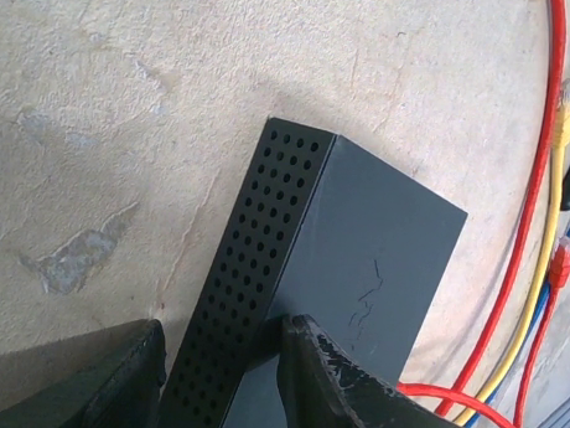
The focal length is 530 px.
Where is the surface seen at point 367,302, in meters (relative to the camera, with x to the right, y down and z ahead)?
(0.027, 0.029, 0.177)

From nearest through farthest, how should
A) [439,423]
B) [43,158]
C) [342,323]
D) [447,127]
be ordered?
1. [439,423]
2. [43,158]
3. [342,323]
4. [447,127]

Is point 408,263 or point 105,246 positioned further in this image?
point 408,263

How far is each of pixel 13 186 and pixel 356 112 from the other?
11.4cm

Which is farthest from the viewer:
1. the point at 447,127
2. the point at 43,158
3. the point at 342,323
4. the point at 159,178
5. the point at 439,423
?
the point at 447,127

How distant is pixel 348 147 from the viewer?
0.146 metres

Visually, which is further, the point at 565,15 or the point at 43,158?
the point at 565,15

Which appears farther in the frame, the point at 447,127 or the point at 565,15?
the point at 565,15

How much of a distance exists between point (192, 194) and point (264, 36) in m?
0.046

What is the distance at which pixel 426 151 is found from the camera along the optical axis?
22.6 centimetres

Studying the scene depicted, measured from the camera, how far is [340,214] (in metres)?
0.152

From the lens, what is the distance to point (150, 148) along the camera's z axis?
0.418ft

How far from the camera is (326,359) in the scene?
0.108m

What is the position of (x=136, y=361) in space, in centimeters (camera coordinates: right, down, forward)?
(-3.0, 3.0, 10.6)

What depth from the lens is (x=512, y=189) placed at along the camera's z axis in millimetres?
313

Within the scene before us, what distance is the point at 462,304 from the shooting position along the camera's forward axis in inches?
12.36

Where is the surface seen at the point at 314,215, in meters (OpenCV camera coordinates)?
(0.008, 0.000, 0.143)

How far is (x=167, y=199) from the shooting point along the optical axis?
0.445 ft

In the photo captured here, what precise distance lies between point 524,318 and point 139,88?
37.6cm

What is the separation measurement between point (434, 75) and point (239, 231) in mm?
111

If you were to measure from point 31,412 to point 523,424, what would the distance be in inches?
23.48

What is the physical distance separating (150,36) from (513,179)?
0.250 meters

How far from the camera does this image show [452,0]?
20.5 cm
